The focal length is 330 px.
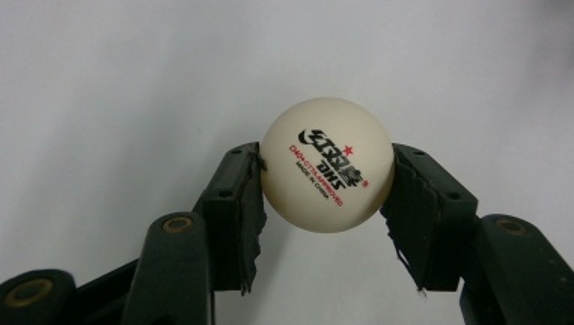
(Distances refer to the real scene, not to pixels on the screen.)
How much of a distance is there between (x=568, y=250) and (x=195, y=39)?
22.8cm

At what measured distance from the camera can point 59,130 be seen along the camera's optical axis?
0.519 feet

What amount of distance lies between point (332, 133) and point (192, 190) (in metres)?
0.105

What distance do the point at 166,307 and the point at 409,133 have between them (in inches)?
5.94

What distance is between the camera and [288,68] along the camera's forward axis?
169 mm

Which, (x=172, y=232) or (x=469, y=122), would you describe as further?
(x=469, y=122)

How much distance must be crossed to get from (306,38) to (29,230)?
0.536ft

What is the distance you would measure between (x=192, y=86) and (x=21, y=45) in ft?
0.274

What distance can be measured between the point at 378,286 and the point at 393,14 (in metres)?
0.145

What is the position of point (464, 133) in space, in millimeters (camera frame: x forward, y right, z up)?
(174, 96, 16)

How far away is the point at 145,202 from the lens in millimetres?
158

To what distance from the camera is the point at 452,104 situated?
0.175m

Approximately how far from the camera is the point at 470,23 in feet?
0.588

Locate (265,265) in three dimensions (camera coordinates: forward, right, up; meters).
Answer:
(0.160, -0.010, -0.050)

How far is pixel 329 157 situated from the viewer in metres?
0.074

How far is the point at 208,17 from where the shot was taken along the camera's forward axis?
0.168m

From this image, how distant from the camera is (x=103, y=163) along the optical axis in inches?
6.24

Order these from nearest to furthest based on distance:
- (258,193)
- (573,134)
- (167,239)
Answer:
(167,239), (258,193), (573,134)

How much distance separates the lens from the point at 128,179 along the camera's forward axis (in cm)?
15.9

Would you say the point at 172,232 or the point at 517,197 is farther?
the point at 517,197

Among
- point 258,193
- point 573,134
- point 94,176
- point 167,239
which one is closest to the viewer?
point 167,239

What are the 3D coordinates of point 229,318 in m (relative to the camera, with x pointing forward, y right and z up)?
(0.157, -0.027, -0.075)

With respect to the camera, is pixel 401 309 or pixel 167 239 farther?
pixel 401 309
